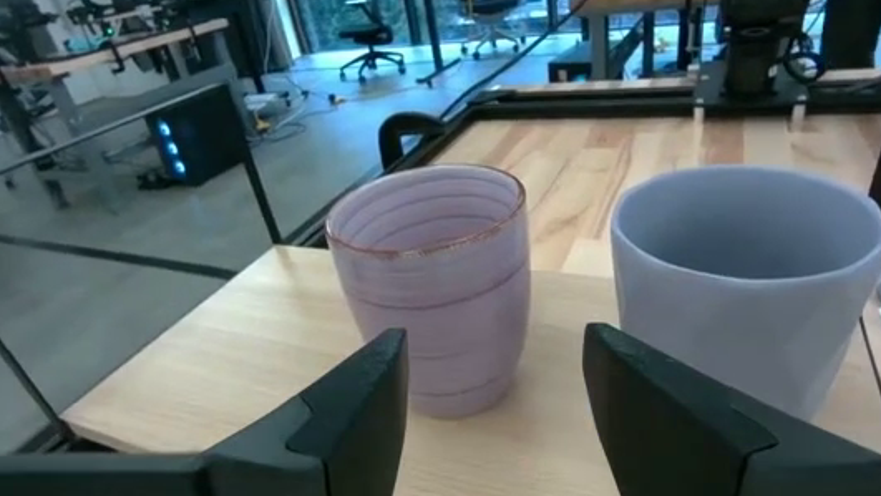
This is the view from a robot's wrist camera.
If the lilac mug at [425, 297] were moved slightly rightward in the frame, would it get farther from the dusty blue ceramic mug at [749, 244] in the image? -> no
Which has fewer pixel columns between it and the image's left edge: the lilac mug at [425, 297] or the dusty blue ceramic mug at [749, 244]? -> the lilac mug
